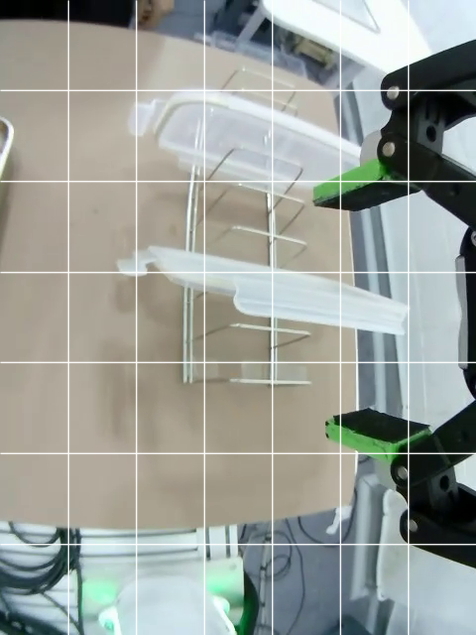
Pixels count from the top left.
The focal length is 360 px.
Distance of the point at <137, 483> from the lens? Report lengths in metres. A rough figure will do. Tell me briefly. I'd estimate 0.29 meters.
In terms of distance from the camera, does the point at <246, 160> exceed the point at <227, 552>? no
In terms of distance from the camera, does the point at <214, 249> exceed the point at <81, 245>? yes
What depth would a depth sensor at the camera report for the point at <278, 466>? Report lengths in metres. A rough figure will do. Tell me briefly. 0.34 meters or so.
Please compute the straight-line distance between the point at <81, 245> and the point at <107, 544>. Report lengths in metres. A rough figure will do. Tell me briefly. It's about 0.37 meters.
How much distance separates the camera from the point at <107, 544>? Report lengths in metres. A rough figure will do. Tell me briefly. 0.38 meters.
